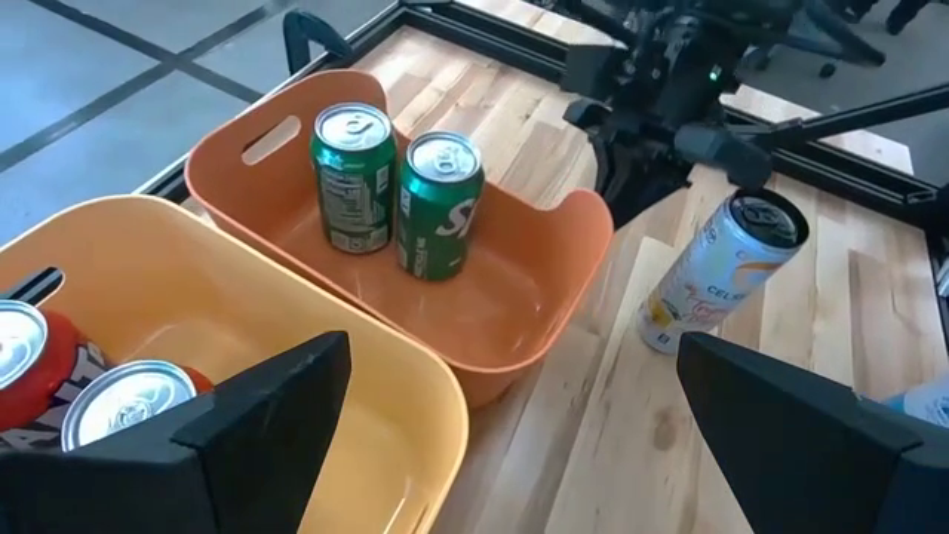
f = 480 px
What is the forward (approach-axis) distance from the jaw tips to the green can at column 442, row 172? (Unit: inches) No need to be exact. ~10 in
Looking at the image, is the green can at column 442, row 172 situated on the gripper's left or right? left
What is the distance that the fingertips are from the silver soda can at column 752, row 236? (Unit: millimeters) ~263 mm
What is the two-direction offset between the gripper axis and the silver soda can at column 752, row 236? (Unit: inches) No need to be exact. right 7 in / down 1 in
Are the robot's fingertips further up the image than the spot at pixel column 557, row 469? yes
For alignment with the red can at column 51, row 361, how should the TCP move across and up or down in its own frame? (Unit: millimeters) left 219 mm / down 65 mm
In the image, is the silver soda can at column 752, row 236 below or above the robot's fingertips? above
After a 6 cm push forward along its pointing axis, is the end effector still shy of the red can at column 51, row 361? yes
